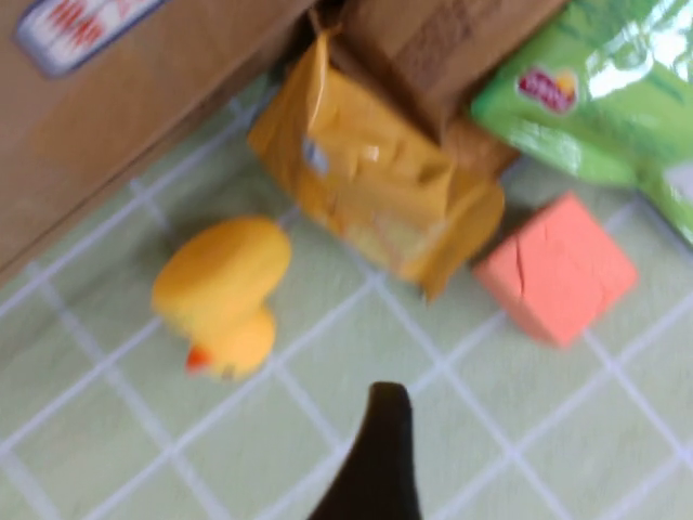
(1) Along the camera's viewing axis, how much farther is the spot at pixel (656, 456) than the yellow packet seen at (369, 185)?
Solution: 33 millimeters
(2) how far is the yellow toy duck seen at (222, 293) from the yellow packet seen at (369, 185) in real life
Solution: 57 millimeters
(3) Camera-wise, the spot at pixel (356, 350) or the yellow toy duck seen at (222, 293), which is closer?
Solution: The yellow toy duck seen at (222, 293)
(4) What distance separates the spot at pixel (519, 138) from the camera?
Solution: 204 millimeters
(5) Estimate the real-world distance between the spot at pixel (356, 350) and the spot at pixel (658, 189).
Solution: 115 millimeters
